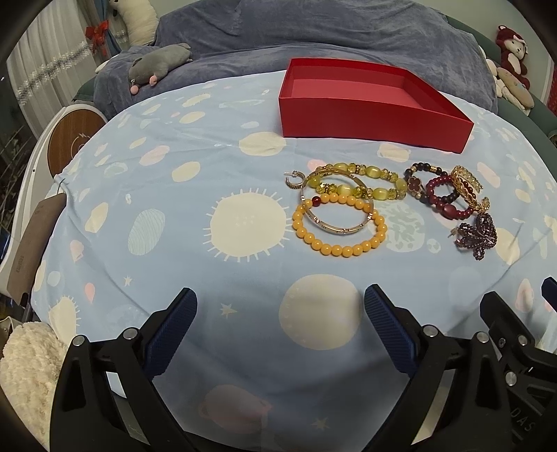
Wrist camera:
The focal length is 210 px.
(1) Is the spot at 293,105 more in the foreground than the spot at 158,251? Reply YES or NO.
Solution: NO
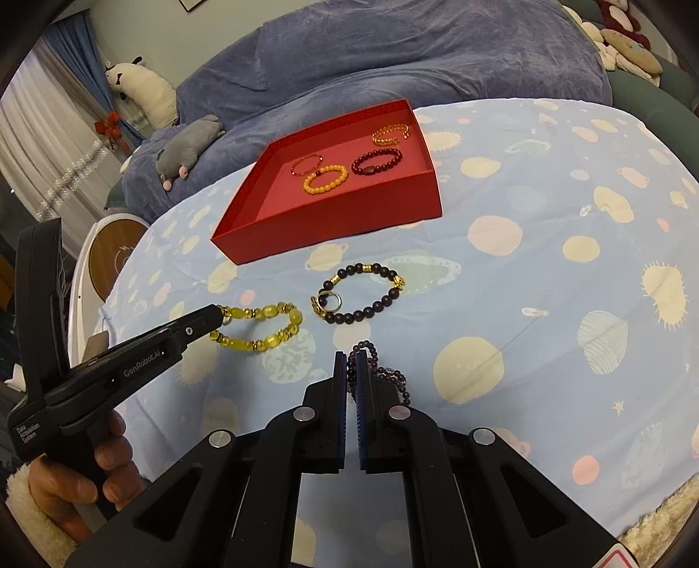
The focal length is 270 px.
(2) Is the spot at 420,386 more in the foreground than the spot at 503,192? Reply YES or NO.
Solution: YES
